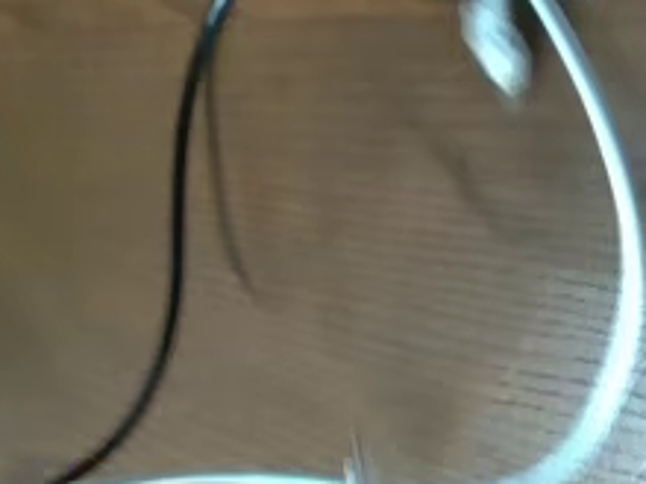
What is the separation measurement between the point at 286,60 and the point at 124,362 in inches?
6.09

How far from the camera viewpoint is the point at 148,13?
298 mm

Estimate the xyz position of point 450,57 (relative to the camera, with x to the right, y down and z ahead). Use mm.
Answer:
(30, -43, 228)

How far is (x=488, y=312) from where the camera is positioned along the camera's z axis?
0.787 ft

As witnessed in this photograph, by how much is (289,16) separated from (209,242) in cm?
8.2

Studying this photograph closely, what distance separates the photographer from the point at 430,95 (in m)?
0.234

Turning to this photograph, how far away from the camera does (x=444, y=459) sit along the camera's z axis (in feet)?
0.867

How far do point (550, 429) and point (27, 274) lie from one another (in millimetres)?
242

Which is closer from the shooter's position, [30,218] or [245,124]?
[245,124]

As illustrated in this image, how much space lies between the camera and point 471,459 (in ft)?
0.844

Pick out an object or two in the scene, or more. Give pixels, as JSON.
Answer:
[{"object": "white cable", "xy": [626, 315]}, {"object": "black cable", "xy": [177, 221]}]

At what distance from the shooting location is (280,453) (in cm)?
31.4

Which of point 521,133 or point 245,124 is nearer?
point 521,133

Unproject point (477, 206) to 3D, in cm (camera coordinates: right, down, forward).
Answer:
(3.8, -0.8, 23.4)

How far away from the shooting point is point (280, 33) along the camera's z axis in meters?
0.263

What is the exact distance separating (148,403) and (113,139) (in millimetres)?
102

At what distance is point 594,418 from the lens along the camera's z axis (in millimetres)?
227

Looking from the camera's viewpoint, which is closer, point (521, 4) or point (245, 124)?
point (521, 4)
